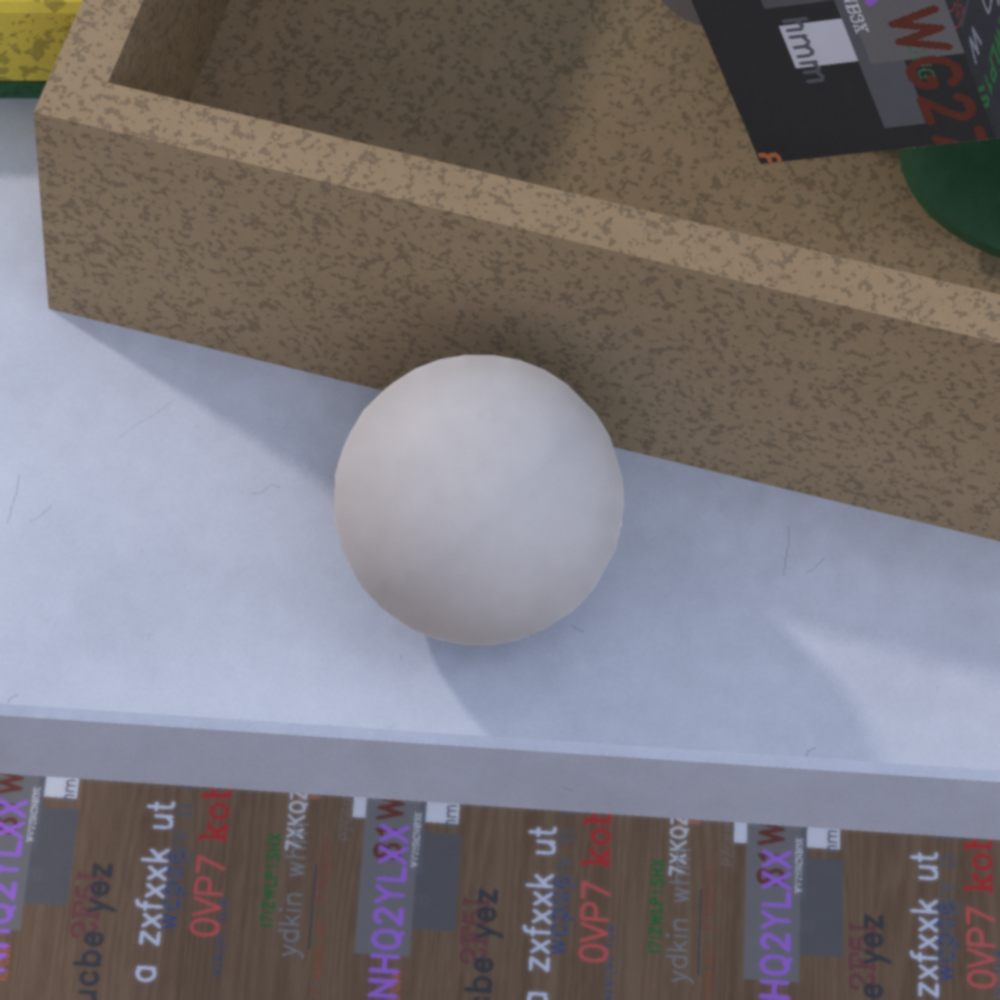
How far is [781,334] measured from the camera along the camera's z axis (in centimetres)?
98.9

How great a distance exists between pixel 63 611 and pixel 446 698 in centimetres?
9.2

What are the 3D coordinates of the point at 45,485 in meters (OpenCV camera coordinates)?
(-0.108, -0.003, 1.029)

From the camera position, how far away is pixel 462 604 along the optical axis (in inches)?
38.08

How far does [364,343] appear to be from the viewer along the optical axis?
1035mm

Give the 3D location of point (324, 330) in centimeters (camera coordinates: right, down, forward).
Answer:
(-4.2, -4.1, 103.5)

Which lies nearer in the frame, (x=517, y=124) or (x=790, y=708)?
(x=790, y=708)

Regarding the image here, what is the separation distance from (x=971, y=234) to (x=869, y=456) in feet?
0.274

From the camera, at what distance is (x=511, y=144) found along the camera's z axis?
109.1 centimetres

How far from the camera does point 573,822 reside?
1.773 meters

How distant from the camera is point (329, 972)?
172.8 centimetres

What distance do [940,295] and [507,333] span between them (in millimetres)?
106

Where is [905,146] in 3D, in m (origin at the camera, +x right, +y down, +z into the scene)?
(0.093, -0.081, 0.989)

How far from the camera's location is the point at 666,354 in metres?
1.007

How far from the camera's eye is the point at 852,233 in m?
1.079

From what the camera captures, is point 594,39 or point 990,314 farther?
point 594,39

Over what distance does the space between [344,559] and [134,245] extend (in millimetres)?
91

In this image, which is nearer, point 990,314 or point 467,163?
point 990,314

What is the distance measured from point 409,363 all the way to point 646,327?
67 mm

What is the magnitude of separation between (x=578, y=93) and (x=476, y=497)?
0.179 meters

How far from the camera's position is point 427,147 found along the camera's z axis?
3.573 ft
